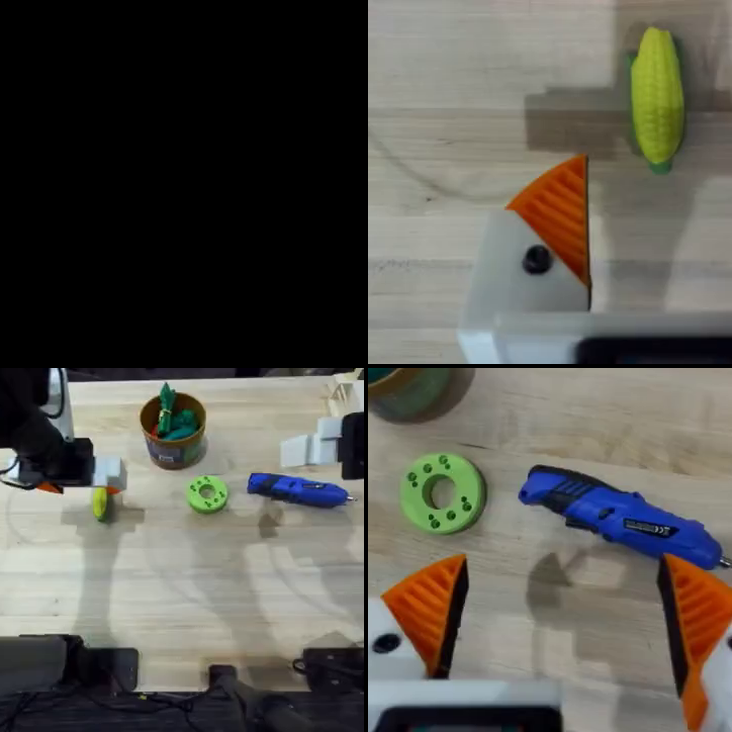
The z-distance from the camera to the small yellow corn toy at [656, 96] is 22 centimeters.
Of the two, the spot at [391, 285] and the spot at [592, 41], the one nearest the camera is the spot at [592, 41].
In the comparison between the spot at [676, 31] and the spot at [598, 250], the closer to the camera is the spot at [676, 31].
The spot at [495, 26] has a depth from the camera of 25 centimeters.
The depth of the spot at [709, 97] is 25 centimeters.
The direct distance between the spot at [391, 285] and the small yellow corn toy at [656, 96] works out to 26 centimeters.
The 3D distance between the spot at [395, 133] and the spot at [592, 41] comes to 16 centimeters.
